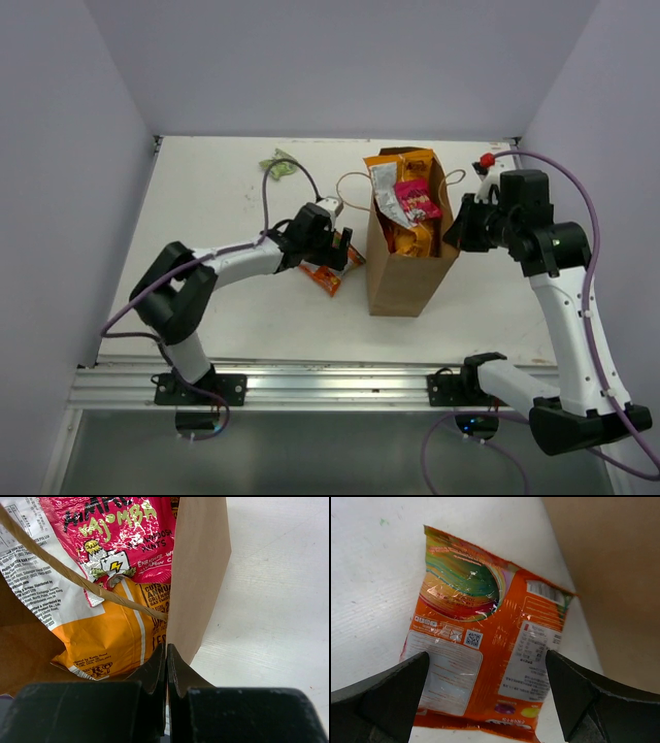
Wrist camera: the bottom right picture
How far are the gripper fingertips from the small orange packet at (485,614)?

around 3.0 cm

